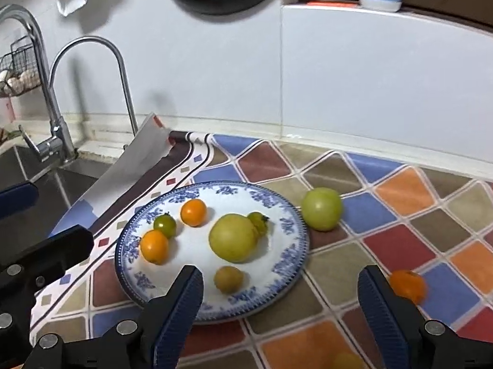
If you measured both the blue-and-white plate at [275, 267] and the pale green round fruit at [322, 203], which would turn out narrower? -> The pale green round fruit
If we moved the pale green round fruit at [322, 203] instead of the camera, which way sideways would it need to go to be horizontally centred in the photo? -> Left
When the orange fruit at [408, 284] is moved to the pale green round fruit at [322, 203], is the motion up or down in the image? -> Up
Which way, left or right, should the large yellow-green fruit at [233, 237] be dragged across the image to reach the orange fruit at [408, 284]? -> Right
